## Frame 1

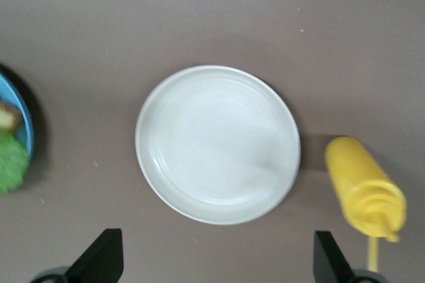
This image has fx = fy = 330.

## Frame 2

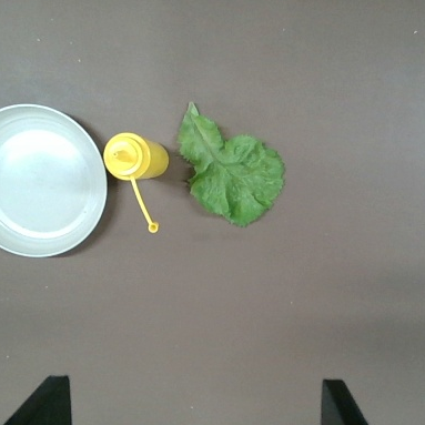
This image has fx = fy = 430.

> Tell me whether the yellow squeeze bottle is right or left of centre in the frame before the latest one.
Right.
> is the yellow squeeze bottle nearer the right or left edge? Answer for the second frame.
Left.
